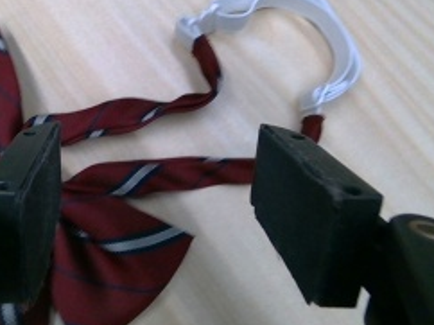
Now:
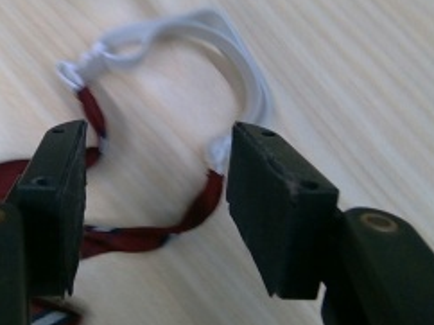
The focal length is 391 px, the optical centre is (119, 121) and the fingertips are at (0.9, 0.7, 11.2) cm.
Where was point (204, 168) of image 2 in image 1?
[299, 117]
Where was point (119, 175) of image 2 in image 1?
[221, 118]
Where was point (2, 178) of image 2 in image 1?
[125, 111]
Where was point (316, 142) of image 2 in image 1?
[395, 102]
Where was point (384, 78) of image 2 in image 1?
out of view
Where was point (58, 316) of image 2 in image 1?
[174, 232]
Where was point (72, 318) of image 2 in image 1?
[186, 237]
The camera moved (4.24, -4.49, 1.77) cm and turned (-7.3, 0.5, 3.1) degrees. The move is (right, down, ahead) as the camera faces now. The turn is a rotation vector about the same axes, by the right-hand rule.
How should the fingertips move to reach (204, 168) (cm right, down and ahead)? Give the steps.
In image 1: (299, 117)
Lens distortion: small
Corrected for the turn = (299, 117) rotated by (7.3, -0.5, -3.1) degrees = (295, 57)
Shift in y = 57 - 168 = -111 px
Pixels from centre = 57 - 121 = -64 px
Depth = (focal length × move down - pixels from centre × move ahead) / shift = (391 × (-4.49) - (-64) × 1.77) / (-111) = (-1755.59 - (-113.28)) / (-111) = -1642.31 / (-111) = 14.8 cm
Right of the camera = (x - centre x) × depth / focal length = (204 - 119) × 14.8 / 391 = 3.2 cm
Down from the camera = (y - centre y) × depth / focal length = (168 - 121) × 14.8 / 391 = 1.8 cm
Offset = (right, down, depth) - fingertips = (3.2, 1.8, 14.8) - (0.9, 0.7, 11.2) = (2.3, 1.1, 3.6) cm
Between the fingers? no
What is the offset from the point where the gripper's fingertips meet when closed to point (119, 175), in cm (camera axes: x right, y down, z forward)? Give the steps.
In image 1: (221, 118)
Lens distortion: small
Corrected for the turn = (221, 118) rotated by (7.3, -0.5, -3.1) degrees = (217, 62)
Shift in y = 62 - 175 = -113 px
Pixels from centre = 62 - 121 = -59 px
Depth = (focal length × move down - pixels from centre × move ahead) / shift = (391 × (-4.49) - (-59) × 1.77) / (-113) = (-1755.59 - (-104.43)) / (-113) = -1651.16 / (-113) = 14.6 cm
Right of the camera = (x - centre x) × depth / focal length = (119 - 119) × 14.6 / 391 = 0.0 cm
Down from the camera = (y - centre y) × depth / focal length = (175 - 121) × 14.6 / 391 = 2.0 cm
Offset = (right, down, depth) - fingertips = (0.0, 2.0, 14.6) - (0.9, 0.7, 11.2) = (-0.9, 1.3, 3.4) cm
Between the fingers? no
